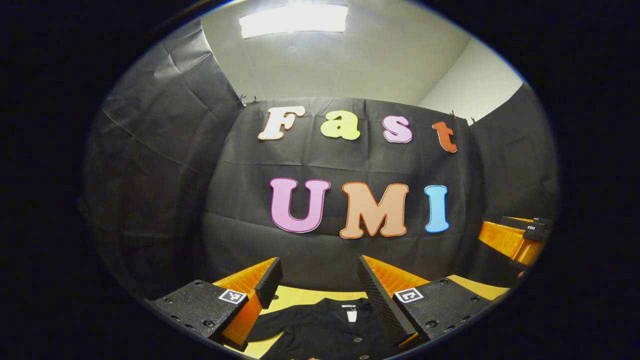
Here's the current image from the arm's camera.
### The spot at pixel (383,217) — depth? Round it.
68 centimeters

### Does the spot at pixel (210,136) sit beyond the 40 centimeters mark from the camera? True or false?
True

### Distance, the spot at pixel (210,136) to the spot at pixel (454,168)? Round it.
143 centimeters

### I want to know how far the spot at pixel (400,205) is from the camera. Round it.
68 centimeters

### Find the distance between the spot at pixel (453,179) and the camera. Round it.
62 centimeters

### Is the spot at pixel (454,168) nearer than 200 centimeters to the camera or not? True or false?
True

